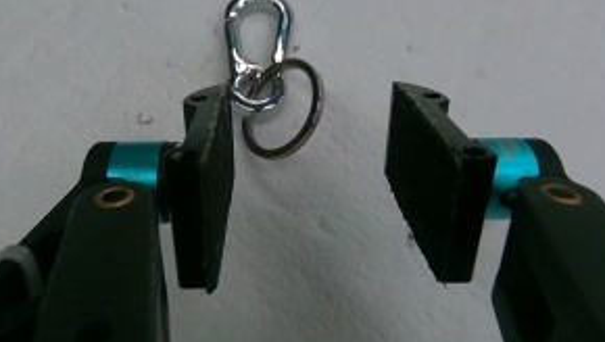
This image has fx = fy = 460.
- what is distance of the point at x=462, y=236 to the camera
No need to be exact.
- 8 centimetres.
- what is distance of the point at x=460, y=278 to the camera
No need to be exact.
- 9 centimetres.
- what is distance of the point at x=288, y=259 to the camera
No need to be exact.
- 12 centimetres.
